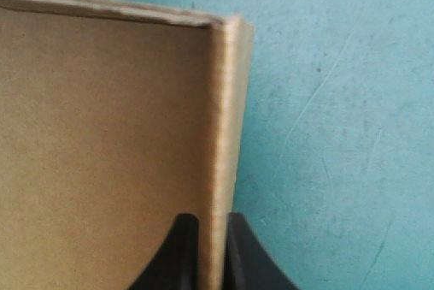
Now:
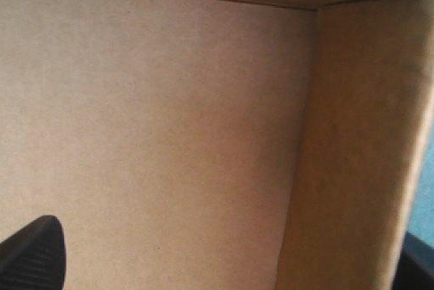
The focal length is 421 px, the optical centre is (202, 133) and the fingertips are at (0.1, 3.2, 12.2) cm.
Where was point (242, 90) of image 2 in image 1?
[142, 108]
